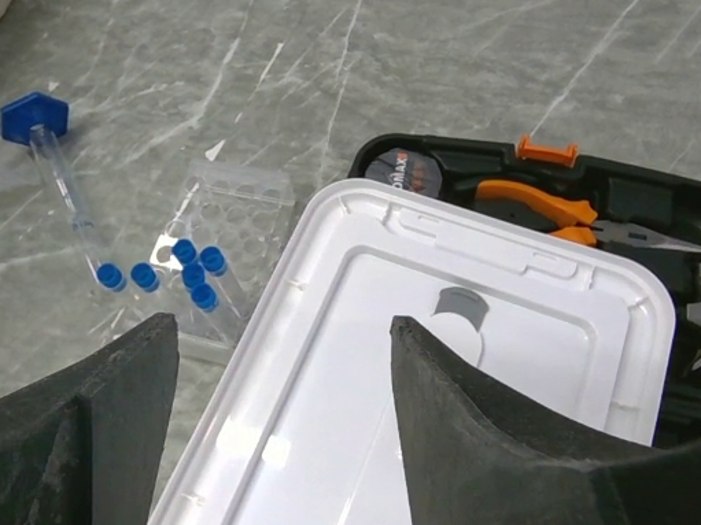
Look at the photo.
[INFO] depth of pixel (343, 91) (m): 0.487
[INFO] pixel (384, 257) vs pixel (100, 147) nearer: pixel (384, 257)
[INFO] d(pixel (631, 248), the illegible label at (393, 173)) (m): 0.158
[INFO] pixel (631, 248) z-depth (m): 0.385
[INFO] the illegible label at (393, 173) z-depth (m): 0.414
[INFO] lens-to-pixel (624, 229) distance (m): 0.394
